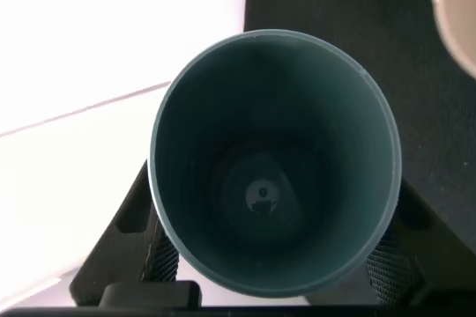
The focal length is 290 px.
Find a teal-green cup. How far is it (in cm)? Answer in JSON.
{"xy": [273, 159], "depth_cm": 14.5}
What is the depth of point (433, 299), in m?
0.067
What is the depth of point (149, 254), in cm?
7.7
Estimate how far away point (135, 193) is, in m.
0.094
